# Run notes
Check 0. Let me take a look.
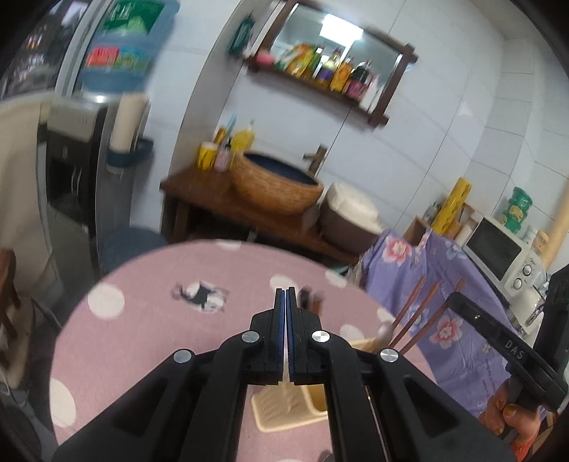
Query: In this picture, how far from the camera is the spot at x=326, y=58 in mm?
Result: 755
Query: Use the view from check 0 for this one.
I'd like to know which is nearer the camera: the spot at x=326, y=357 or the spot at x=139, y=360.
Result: spot at x=326, y=357
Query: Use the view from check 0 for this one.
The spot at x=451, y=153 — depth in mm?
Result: 990
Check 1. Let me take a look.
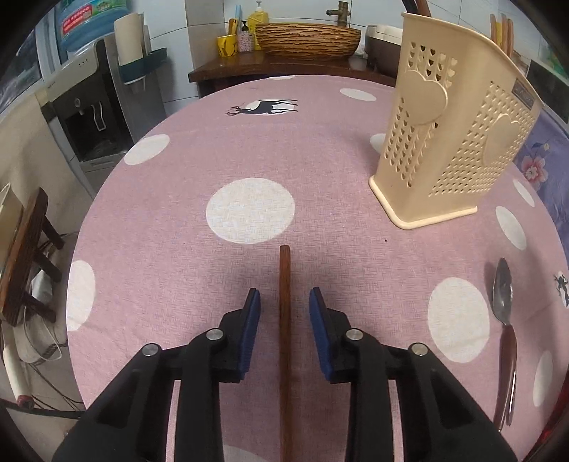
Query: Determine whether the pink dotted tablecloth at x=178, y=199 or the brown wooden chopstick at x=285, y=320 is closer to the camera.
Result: brown wooden chopstick
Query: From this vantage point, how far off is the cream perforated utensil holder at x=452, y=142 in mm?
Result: 88
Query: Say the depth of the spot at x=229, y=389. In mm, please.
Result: 98
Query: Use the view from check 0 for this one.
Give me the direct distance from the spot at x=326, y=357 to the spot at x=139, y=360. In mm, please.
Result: 294
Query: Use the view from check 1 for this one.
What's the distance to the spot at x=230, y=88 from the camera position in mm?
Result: 346
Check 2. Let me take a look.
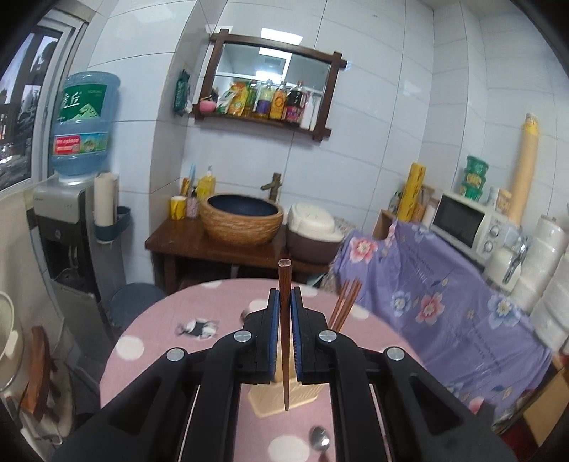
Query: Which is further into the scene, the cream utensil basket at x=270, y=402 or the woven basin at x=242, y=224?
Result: woven basin
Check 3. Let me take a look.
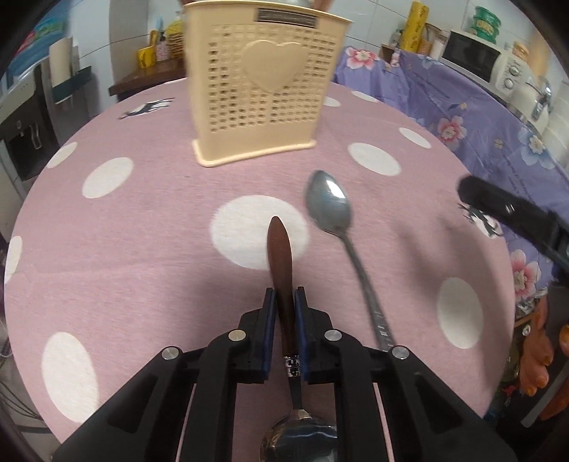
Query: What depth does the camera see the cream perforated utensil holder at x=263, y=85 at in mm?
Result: 148
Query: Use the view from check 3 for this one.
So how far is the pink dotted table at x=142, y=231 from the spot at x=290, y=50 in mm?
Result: 186
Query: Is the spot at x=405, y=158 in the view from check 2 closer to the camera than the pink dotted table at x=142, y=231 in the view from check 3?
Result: No
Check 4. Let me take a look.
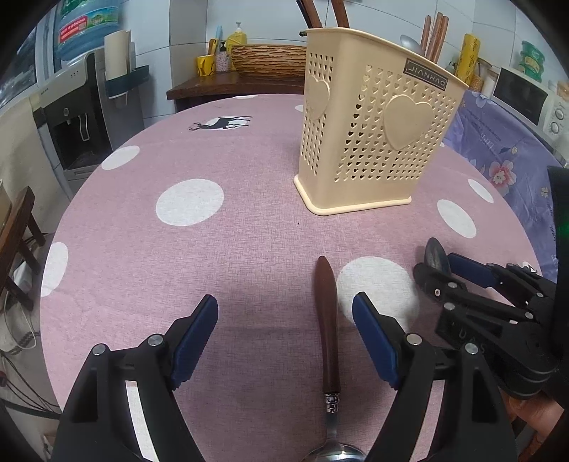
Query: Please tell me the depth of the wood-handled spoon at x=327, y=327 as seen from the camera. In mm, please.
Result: 131
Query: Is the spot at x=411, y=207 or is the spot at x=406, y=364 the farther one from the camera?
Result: spot at x=411, y=207
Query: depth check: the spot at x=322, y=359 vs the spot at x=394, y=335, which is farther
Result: spot at x=322, y=359
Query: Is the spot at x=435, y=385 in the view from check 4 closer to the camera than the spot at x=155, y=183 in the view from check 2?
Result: Yes
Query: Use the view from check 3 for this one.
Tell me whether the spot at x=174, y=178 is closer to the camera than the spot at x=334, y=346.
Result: No
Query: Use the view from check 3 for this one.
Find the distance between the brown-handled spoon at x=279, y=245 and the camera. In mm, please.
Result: 141
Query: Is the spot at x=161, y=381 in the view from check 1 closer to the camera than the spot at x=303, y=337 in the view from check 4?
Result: Yes
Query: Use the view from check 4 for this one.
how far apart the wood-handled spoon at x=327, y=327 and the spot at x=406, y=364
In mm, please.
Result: 73
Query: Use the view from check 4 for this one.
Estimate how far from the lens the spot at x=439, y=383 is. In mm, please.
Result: 102
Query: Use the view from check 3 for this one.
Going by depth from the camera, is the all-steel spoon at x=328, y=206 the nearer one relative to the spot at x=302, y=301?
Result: No
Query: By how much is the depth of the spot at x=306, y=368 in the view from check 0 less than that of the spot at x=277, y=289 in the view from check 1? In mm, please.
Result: 68
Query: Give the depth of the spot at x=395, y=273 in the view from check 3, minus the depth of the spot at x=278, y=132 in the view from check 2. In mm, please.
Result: -944
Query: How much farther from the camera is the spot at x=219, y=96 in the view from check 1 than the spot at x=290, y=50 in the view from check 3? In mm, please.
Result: 193
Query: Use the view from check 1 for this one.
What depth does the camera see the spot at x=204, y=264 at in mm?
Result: 142
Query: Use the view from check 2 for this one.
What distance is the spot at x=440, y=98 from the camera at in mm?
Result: 963
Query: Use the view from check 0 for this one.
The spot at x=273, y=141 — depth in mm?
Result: 1030
